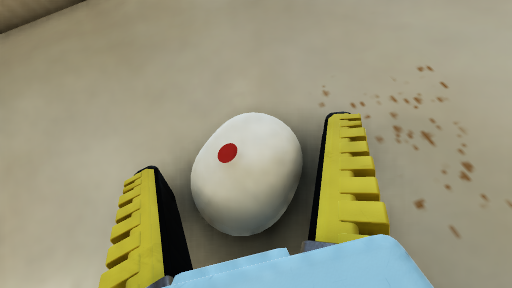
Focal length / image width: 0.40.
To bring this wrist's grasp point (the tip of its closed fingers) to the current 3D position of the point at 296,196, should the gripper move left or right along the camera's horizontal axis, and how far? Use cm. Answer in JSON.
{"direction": "right", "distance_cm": 3.5}

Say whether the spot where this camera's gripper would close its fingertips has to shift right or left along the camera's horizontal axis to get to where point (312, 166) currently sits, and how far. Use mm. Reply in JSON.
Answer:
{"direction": "right", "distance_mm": 48}

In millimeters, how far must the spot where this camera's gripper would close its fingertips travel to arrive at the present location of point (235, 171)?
31

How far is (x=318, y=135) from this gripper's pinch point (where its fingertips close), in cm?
6.2

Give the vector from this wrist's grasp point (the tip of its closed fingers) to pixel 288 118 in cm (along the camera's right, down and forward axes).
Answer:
(3.4, -3.0, 3.5)

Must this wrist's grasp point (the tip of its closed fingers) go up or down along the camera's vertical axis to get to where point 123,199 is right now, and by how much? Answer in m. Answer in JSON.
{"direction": "down", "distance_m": 0.019}

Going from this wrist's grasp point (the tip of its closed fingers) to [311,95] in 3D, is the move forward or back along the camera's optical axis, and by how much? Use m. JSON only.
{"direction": "forward", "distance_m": 0.042}

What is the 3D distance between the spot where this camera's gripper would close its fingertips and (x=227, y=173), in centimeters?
3.1

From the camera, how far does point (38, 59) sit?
293 millimetres

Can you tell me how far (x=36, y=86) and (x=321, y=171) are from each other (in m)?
0.35

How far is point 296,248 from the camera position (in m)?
0.13

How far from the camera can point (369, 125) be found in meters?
0.16

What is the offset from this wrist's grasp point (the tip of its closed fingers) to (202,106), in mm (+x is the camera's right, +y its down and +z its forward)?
(-42, -44, 59)

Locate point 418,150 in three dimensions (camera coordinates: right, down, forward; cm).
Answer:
(11.0, 0.4, 14.4)

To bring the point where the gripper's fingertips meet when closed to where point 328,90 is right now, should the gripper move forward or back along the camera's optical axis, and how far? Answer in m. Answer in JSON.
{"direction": "forward", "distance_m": 0.041}

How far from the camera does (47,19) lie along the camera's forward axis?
1.136ft

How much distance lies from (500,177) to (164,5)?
1.263ft

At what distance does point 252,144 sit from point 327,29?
17.0 cm

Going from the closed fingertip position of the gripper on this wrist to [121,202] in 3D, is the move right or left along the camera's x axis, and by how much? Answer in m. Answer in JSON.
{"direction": "left", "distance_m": 0.059}

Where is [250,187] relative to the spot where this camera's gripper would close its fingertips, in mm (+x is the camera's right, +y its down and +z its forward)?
(5, 12, -34)
